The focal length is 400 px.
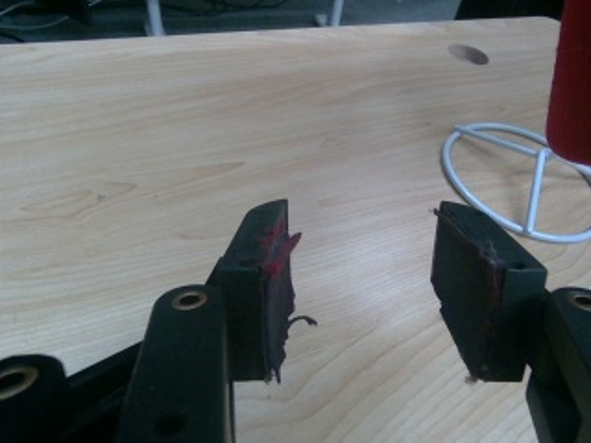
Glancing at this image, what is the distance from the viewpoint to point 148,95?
325 millimetres

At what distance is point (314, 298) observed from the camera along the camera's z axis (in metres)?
0.219

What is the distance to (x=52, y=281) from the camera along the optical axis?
0.211m

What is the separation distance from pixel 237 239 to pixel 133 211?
18.1cm

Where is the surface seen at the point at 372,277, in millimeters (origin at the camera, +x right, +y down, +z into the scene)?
(45, 33, 231)

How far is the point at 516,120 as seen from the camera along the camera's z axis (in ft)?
1.213

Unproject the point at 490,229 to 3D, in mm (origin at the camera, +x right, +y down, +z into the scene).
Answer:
(42, 2, 84)

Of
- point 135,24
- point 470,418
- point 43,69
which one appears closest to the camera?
point 470,418

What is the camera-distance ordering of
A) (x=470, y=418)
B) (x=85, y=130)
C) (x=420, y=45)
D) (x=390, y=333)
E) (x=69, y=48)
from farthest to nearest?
(x=420, y=45) > (x=69, y=48) > (x=85, y=130) > (x=390, y=333) > (x=470, y=418)

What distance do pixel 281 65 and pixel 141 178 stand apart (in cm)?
18.9

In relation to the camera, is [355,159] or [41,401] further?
[355,159]

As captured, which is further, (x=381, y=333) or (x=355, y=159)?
(x=355, y=159)

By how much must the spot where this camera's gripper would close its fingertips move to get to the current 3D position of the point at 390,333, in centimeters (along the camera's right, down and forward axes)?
(3.2, 5.3, 9.8)

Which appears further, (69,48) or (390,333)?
(69,48)

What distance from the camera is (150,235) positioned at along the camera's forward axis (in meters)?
0.236

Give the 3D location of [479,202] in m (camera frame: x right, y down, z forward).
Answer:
(0.134, -0.014, 0.282)

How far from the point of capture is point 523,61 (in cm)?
46.3

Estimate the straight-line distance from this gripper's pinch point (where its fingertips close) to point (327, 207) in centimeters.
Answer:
15.4

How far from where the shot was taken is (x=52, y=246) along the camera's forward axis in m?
0.224

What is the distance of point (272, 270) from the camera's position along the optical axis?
0.254ft

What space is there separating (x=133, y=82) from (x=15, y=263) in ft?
0.592

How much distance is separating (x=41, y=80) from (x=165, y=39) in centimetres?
11.6

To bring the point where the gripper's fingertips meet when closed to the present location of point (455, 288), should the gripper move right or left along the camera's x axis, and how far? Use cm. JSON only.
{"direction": "right", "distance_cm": 1.7}

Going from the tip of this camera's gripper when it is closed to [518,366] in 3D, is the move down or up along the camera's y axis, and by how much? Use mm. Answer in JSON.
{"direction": "down", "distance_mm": 22}

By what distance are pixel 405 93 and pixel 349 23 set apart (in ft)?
5.872

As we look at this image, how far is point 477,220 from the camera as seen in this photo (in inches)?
3.49

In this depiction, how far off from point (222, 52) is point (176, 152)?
5.91 inches
